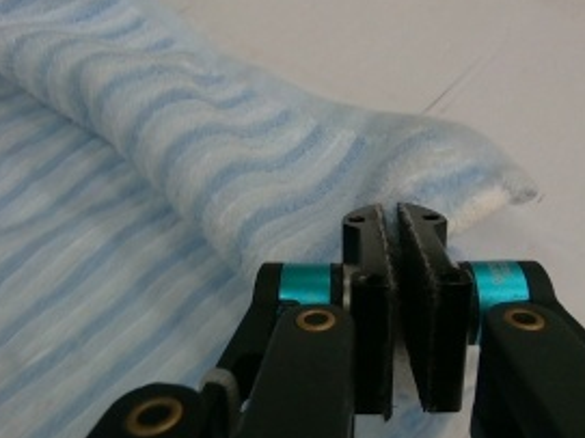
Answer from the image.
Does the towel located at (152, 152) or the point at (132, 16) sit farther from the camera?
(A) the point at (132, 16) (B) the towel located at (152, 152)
A
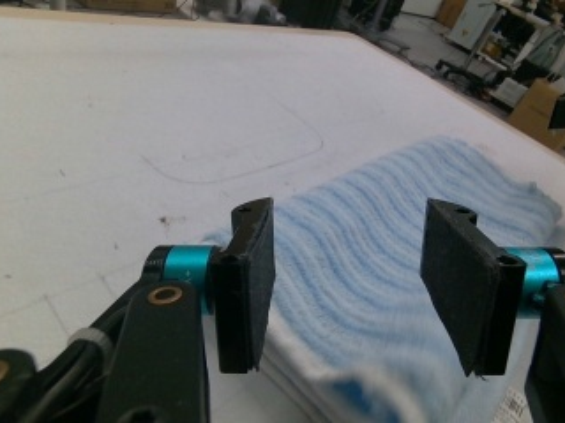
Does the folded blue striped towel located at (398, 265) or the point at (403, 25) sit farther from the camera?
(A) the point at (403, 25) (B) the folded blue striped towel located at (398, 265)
A
